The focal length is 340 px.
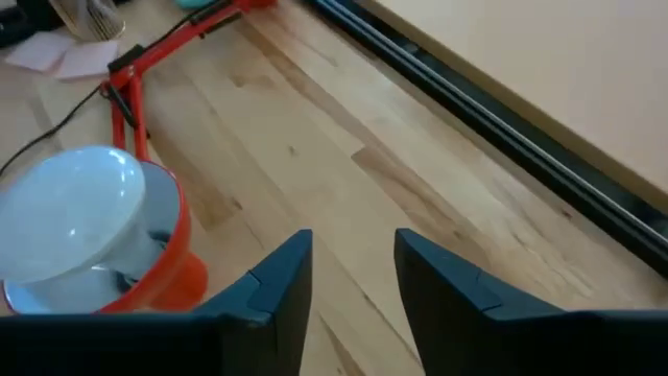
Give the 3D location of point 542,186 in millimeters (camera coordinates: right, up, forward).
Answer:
(244, 3, 391)

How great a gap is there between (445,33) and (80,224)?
0.533 m

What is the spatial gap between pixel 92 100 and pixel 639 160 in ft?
2.347

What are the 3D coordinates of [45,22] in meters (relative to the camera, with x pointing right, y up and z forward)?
(-0.471, 0.273, 0.553)

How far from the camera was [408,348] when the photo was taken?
0.307 metres

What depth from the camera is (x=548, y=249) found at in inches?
13.85

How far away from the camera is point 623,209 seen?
1.178 feet

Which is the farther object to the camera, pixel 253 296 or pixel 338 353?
pixel 338 353

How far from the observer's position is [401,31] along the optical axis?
556 millimetres

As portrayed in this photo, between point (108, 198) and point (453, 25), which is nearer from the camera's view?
point (108, 198)

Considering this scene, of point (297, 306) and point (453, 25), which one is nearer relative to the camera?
point (297, 306)

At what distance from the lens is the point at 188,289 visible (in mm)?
296

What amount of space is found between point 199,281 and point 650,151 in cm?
53.3

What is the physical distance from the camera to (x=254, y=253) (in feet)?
1.169

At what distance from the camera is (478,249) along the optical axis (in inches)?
13.91

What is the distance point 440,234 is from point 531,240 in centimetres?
9.5

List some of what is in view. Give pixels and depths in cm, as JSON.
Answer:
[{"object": "shade", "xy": [169, 251], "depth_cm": 21.0}]

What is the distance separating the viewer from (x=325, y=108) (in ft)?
1.507
